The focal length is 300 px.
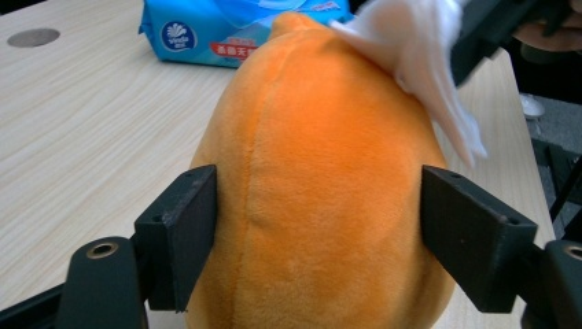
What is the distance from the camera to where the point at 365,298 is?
0.08 meters

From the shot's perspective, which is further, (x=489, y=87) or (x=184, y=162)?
(x=489, y=87)

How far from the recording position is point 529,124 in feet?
4.42

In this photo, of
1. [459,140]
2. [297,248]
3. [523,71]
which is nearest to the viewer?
[297,248]

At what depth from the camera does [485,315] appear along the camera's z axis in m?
0.15

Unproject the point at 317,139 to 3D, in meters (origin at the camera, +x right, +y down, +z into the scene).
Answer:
(0.007, -0.007, 0.082)

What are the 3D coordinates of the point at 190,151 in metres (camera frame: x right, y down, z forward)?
(-0.076, -0.010, 0.226)

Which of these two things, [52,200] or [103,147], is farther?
[103,147]

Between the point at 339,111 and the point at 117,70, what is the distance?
29.3 cm

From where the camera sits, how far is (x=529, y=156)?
9.53 inches

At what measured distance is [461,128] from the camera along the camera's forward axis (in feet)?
0.33

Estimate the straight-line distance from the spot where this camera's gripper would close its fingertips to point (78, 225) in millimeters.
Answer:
156

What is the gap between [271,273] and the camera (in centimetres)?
7.6

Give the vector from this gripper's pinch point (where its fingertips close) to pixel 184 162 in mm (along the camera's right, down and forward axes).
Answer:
(-87, -9, 105)

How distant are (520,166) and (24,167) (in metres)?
0.37

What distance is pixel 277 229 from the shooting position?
7.8 cm

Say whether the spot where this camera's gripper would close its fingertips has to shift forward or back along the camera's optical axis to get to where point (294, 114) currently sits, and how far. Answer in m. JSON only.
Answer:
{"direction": "back", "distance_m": 0.029}

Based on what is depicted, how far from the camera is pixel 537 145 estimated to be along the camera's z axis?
1250 mm

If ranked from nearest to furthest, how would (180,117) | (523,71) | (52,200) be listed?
(52,200), (180,117), (523,71)

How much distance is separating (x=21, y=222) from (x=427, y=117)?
0.23m

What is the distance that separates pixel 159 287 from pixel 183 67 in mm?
284

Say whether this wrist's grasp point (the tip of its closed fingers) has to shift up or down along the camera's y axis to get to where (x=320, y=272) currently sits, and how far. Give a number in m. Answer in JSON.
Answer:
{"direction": "down", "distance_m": 0.020}

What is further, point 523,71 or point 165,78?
point 523,71

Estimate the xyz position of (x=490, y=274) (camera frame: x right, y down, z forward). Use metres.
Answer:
(0.044, 0.024, 0.065)

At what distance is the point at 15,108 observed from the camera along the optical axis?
248 mm

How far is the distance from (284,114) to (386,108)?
0.03 meters

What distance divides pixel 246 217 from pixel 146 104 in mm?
225
